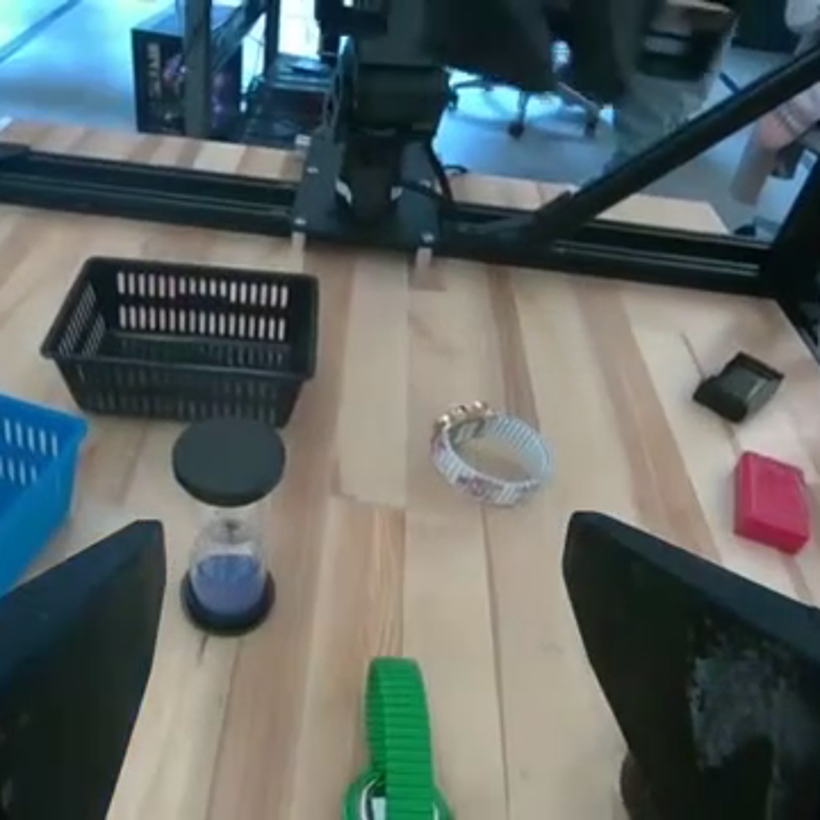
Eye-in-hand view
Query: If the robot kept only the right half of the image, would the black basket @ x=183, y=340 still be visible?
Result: no
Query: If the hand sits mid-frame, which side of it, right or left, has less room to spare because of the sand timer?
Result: left
